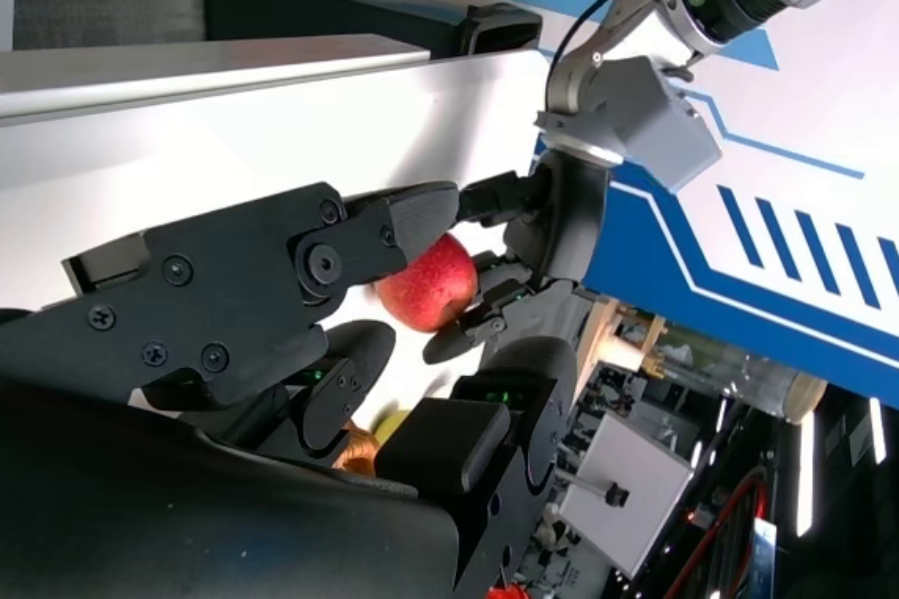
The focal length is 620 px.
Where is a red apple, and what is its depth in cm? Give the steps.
Position in the image: (426, 294)
Opposite edges: (394, 315), (470, 261)
Span in the image = sqrt((470 - 394)**2 + (315 - 261)**2) = 93 px
Actual span ~ 6.3 cm
Distance from the camera = focal length * actual span / span in the image = 620 * 6.3 / 93 = 42.0 cm
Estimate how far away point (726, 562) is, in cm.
441.8
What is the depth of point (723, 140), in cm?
94.9
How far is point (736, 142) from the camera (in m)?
0.942
